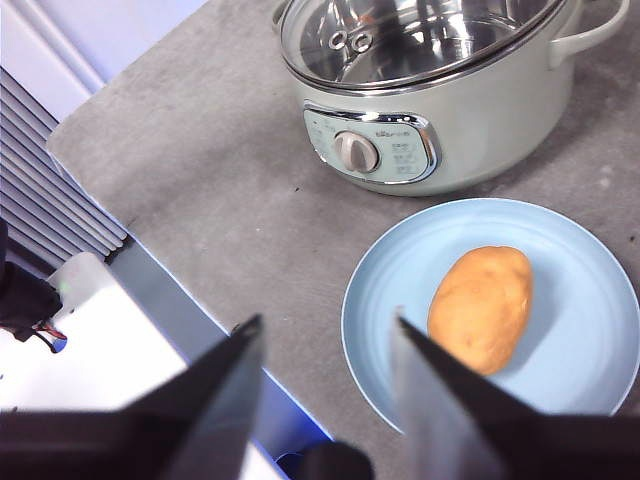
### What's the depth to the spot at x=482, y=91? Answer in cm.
Around 31.1 centimeters.

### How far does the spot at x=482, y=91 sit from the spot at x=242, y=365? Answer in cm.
Around 28.2 centimeters.

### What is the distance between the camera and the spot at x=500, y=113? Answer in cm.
Around 33.0 centimeters.

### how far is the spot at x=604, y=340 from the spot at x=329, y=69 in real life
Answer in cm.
Around 31.7 centimeters.

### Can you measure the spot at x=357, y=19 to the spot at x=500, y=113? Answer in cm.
Around 19.4 centimeters.

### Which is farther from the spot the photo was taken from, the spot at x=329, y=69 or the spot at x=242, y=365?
The spot at x=329, y=69.

